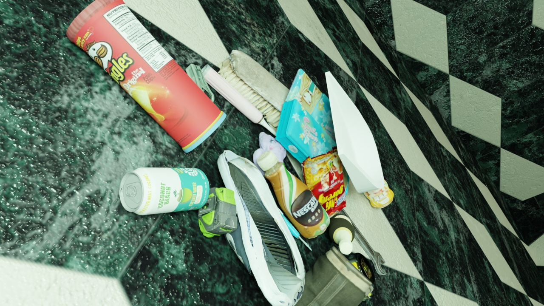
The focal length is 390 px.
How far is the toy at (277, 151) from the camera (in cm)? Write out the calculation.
Edges: (259, 133), (283, 161)
Physical size ≈ 6.7 cm
Size in the image = √((283 - 259)² + (161 - 133)²) = 37 px
Depth = focal length · physical size / size in the image = 390 · 6.7 / 37 = 70.6 cm
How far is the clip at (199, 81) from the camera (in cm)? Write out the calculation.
Edges: (185, 68), (214, 99)
Physical size ≈ 7.3 cm
Size in the image = √((214 - 185)² + (99 - 68)²) = 42 px
Depth = focal length · physical size / size in the image = 390 · 7.3 / 42 = 67.8 cm
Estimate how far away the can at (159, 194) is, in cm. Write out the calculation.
Edges: (119, 190), (209, 190)
Physical size ≈ 11.0 cm
Size in the image = 209 - 119 = 90 px
Depth = focal length · physical size / size in the image = 390 · 11.0 / 90 = 47.7 cm
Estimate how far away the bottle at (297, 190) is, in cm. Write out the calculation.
Edges: (262, 153), (321, 234)
Physical size ≈ 17.0 cm
Size in the image = √((321 - 262)² + (234 - 153)²) = 100 px
Depth = focal length · physical size / size in the image = 390 · 17.0 / 100 = 66.3 cm
